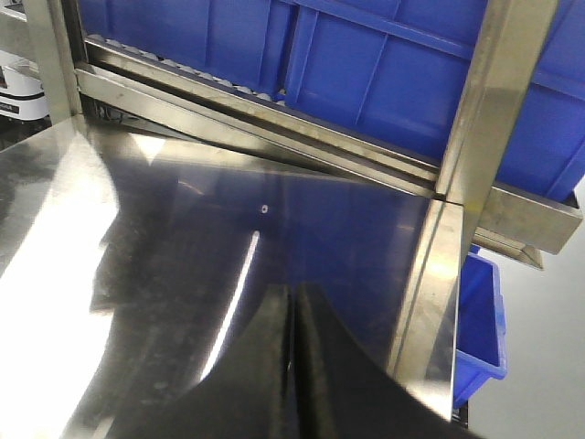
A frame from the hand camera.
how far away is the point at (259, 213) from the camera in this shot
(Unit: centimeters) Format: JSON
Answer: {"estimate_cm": 55.4}
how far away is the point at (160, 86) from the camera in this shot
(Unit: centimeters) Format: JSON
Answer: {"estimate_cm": 72.1}
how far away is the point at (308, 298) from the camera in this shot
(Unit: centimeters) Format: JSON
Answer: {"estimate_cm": 10.7}
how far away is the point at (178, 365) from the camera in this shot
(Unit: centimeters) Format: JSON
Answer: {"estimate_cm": 36.7}
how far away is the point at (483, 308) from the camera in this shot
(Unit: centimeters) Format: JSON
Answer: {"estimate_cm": 108.7}
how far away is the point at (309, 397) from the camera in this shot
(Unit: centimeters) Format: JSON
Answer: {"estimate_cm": 8.0}
